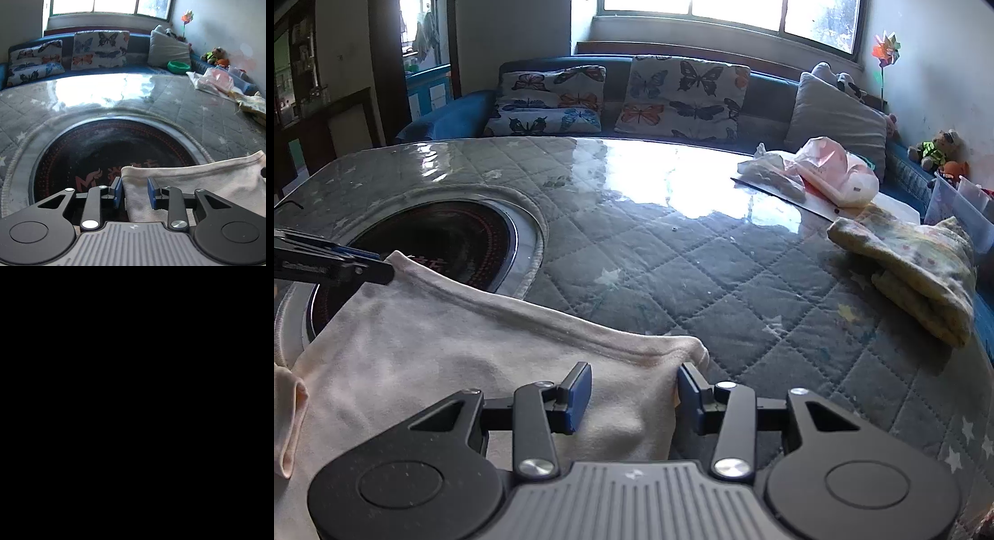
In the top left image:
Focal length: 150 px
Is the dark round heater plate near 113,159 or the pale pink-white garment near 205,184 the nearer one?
the pale pink-white garment
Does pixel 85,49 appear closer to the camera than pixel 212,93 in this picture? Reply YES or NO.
NO
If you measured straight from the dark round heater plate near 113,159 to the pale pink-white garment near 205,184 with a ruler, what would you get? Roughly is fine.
128 millimetres
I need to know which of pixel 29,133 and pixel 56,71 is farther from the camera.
pixel 56,71
